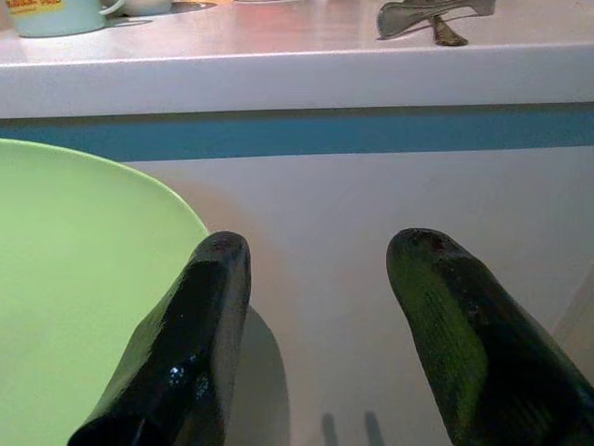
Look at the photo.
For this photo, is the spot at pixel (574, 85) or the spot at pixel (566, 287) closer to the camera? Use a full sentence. When the spot at pixel (574, 85) and the spot at pixel (566, 287) are compared by distance to the camera, the closer is the spot at pixel (574, 85).
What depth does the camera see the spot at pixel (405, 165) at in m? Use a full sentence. Along the camera's viewing axis, the spot at pixel (405, 165) is 0.283 m out.
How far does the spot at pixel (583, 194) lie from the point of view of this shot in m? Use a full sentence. The estimated depth of the spot at pixel (583, 194) from the camera is 0.296 m.
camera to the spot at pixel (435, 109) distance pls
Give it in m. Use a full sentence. The spot at pixel (435, 109) has a depth from the camera of 0.254 m.
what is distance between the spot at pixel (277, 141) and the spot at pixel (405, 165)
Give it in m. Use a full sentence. The segment joining the spot at pixel (277, 141) and the spot at pixel (405, 165) has a length of 0.097 m.
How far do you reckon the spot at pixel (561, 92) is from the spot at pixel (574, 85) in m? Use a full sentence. Between the spot at pixel (561, 92) and the spot at pixel (574, 85), the distance is 0.007 m.
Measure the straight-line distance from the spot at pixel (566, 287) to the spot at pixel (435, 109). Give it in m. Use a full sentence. In the real scene, the spot at pixel (566, 287) and the spot at pixel (435, 109) are separated by 0.241 m, point to point.
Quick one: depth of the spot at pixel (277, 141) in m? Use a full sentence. The camera sees the spot at pixel (277, 141) at a depth of 0.272 m.
